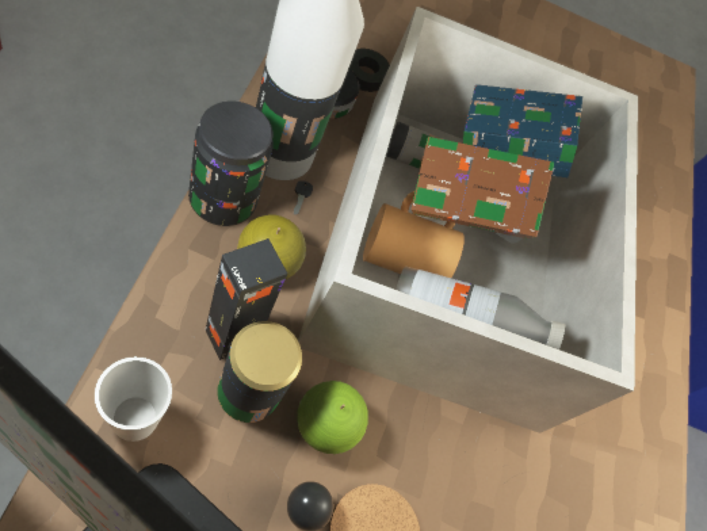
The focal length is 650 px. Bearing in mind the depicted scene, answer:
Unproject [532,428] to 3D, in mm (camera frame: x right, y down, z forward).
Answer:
(205, 187, 761)

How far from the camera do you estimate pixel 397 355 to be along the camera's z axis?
0.686 meters

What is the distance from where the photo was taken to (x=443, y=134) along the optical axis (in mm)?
938

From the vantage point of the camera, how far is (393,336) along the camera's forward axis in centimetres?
65.1

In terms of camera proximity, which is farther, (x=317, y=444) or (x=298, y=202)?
(x=298, y=202)

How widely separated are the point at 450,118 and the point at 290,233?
334mm

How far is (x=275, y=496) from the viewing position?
2.144 feet

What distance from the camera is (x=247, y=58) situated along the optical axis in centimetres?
203.2

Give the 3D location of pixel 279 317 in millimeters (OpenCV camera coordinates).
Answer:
(-84, 59, 742)

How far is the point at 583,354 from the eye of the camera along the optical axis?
70.9 centimetres

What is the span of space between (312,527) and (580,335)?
1.154 feet

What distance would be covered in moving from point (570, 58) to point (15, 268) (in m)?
1.294

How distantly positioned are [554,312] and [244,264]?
0.425 meters

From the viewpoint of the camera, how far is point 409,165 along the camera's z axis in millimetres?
894

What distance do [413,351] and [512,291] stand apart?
9.18 inches

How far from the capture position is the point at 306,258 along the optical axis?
0.787m

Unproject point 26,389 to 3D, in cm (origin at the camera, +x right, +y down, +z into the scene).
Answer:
(-9.7, 3.7, 19.2)

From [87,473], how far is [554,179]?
0.868m

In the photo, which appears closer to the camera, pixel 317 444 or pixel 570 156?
pixel 317 444

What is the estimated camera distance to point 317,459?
68.1cm
